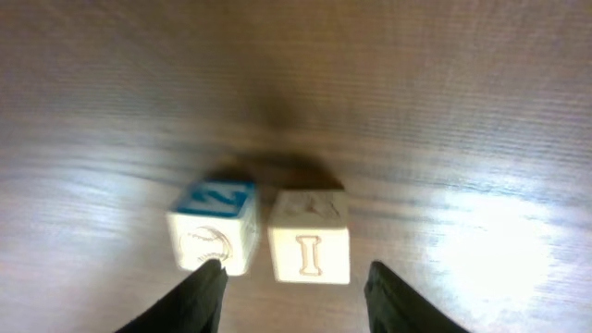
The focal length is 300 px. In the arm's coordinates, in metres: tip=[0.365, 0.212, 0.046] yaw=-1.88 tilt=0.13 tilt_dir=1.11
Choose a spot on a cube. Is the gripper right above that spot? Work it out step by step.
Cube: pixel (307, 229)
Going straight down, the gripper lands at: (302, 226)
Error right in the picture ≈ 0.002 m
Error up in the picture ≈ 0.000 m
Picture right, in the arm's axes = (cos(yaw), sin(yaw)) = (cos(-1.88), sin(-1.88)) = (-0.304, -0.953)
Picture up, in the arm's axes = (-sin(yaw), cos(yaw)) = (0.953, -0.304)
Move = error right × picture right + error up × picture up = 0.002 × (-0.304, -0.953) + 0.000 × (0.953, -0.304) = (-0.001, -0.002) m
Target = tip + move = (0.365, 0.212) + (-0.001, -0.002) = (0.364, 0.210) m
Distance to move = √((-0.001)² + (-0.002)²) = 0.002 m
Lined up (within 0.02 m)? 0.002 < 0.02, so yes
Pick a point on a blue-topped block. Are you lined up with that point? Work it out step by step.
Blue-topped block: pixel (216, 198)
Going straight down, the gripper lands at: (302, 226)
Error right in the picture ≈ -0.040 m
Error up in the picture ≈ 0.003 m
Picture right, in the arm's axes = (cos(yaw), sin(yaw)) = (cos(-1.88), sin(-1.88)) = (-0.304, -0.953)
Picture up, in the arm's axes = (-sin(yaw), cos(yaw)) = (0.953, -0.304)
Move = error right × picture right + error up × picture up = -0.040 × (-0.304, -0.953) + 0.003 × (0.953, -0.304) = (0.015, 0.037) m
Target = tip + move = (0.365, 0.212) + (0.015, 0.037) = (0.380, 0.249) m
Distance to move = √(0.015² + 0.037²) = 0.040 m
Lined up (within 0.02 m)? 0.040 ≥ 0.02, so no
